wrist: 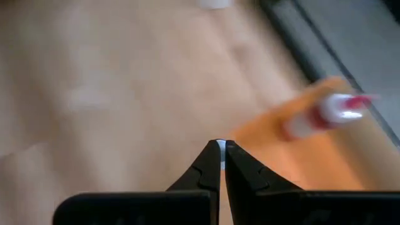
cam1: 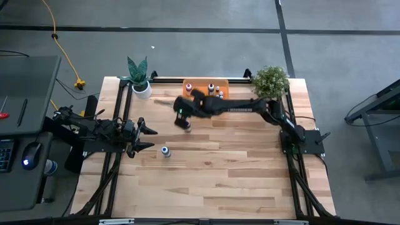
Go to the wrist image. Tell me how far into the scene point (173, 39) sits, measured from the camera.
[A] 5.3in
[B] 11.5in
B
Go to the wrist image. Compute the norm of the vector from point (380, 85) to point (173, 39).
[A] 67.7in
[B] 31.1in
A
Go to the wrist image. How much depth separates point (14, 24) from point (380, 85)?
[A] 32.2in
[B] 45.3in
B
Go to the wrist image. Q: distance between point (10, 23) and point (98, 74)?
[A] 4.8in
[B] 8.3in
A
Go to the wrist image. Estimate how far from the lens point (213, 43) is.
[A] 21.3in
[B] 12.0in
B
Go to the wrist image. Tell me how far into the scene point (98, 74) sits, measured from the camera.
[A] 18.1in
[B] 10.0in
B
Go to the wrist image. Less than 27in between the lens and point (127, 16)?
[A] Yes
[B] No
A
